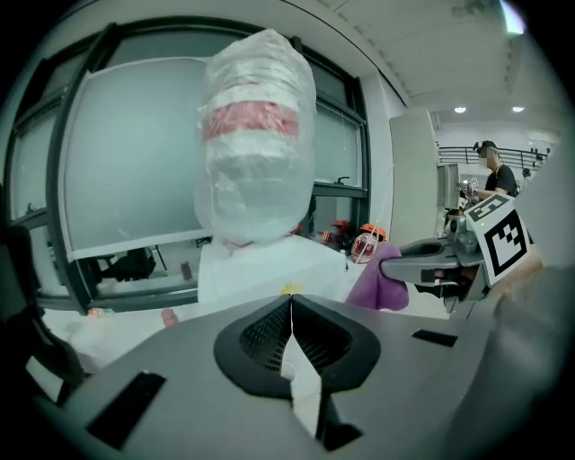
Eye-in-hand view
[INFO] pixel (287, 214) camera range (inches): 10
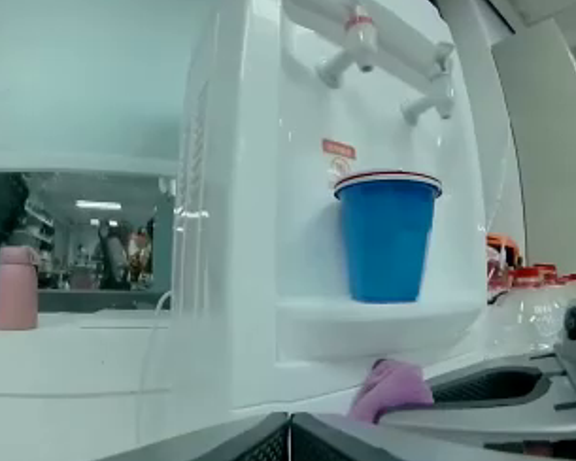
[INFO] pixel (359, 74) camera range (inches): 11
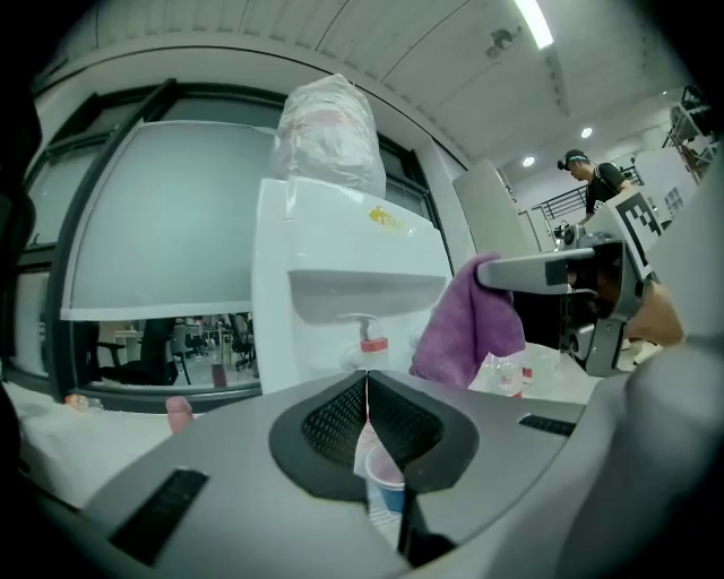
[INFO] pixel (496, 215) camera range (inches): 43
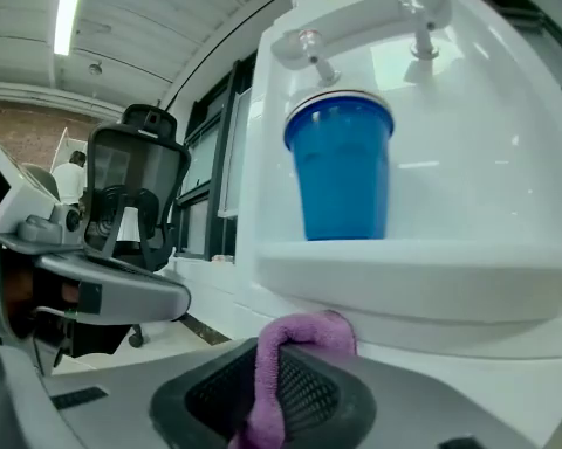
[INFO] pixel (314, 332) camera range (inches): 3
